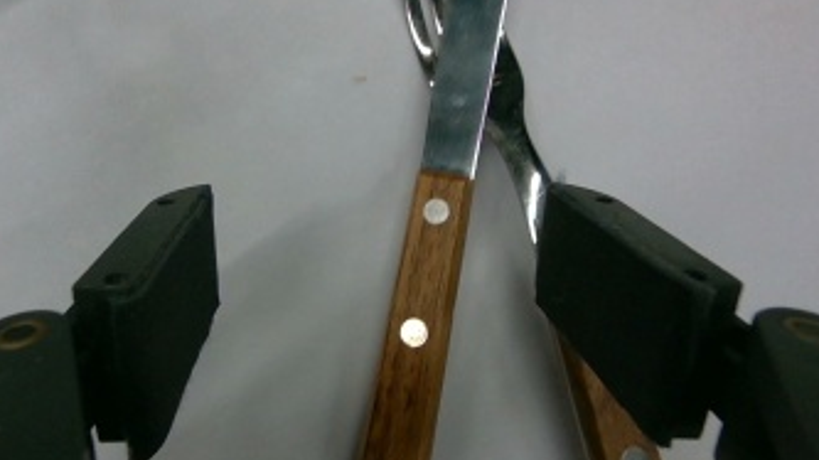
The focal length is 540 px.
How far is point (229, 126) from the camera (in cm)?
13.6
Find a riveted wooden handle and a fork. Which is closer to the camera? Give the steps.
Riveted wooden handle: at (407, 394), depth ~ 11.5 cm
Fork: at (621, 451), depth ~ 9.4 cm
Comparison: 9.4 < 11.5
Answer: fork
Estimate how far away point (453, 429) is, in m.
0.124
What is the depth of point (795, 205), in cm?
13.6
